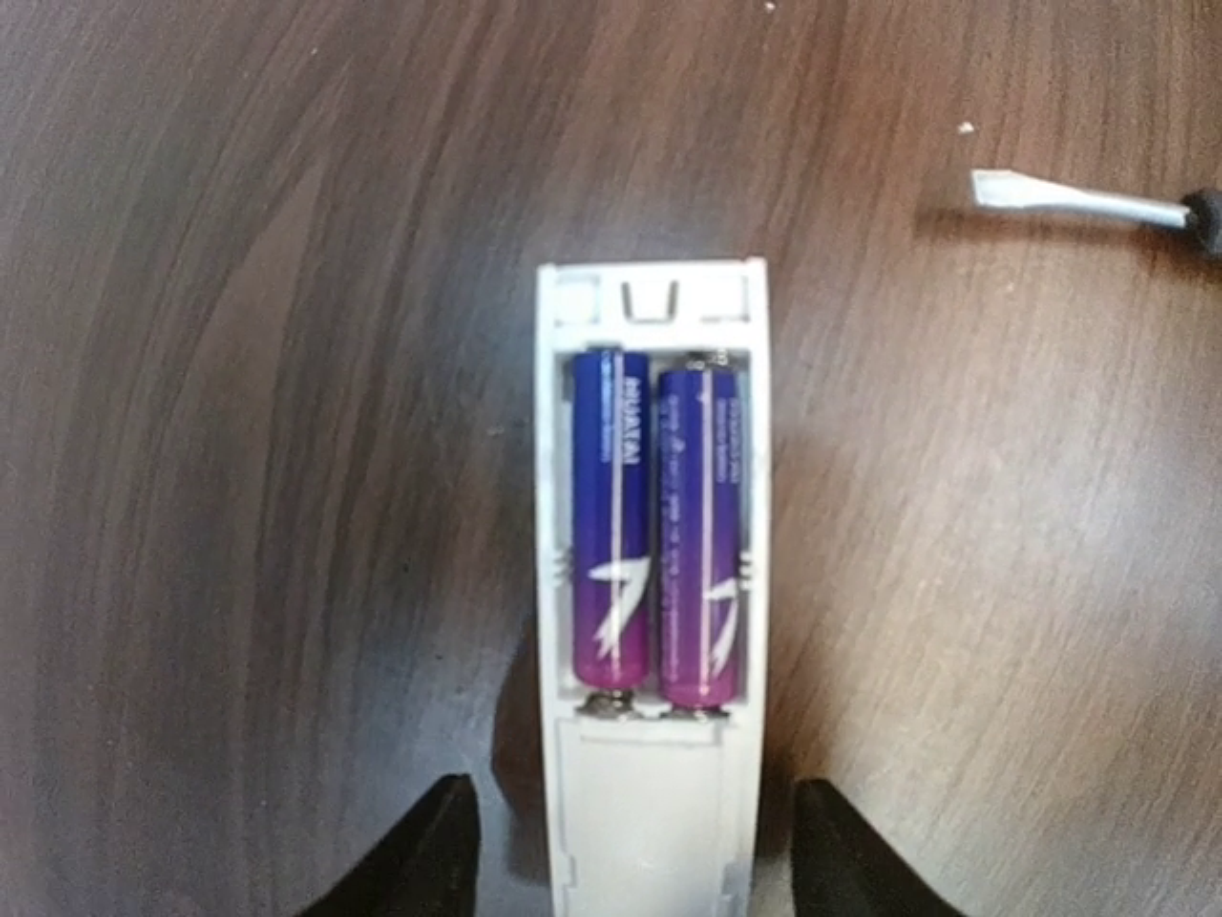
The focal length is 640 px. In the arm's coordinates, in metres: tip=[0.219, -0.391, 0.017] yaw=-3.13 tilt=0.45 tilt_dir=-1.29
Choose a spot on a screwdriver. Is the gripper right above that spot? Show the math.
Screwdriver: pixel (999, 190)
Going straight down, the gripper lands at: (634, 811)
Offset right in the image ~ 0.057 m
Offset up in the image ~ 0.097 m
Image right, in the arm's axes = (cos(yaw), sin(yaw)) = (cos(-3.13), sin(-3.13)) = (-1.000, -0.012)
Image up, in the arm's axes = (-sin(yaw), cos(yaw)) = (0.012, -1.000)
Move = offset right * image right + offset up * image up = 0.057 * (-1.000, -0.012) + 0.097 * (0.012, -1.000) = (-0.056, -0.098) m
Target = tip + move = (0.219, -0.391) + (-0.056, -0.098) = (0.163, -0.489) m
Length of the move = sqrt((-0.056)**2 + (-0.098)**2) = 0.113 m
Lined up (within 0.02 m)? 0.113 >= 0.02, so no
